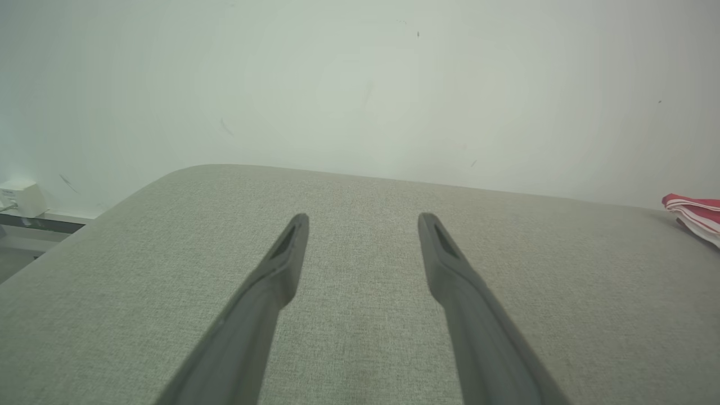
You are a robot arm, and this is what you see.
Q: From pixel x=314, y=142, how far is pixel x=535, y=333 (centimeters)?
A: About 55.0 centimeters
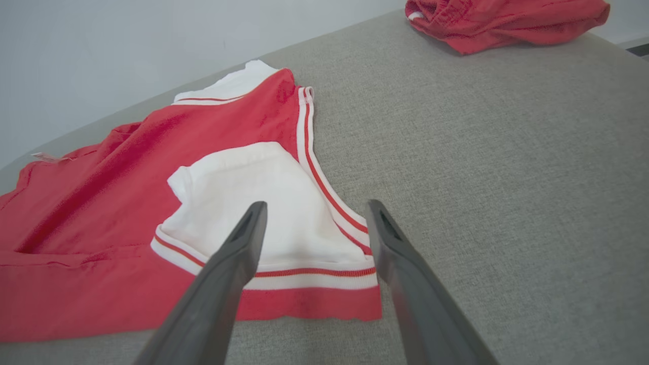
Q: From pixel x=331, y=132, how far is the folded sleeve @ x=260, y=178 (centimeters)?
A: About 7.7 centimeters
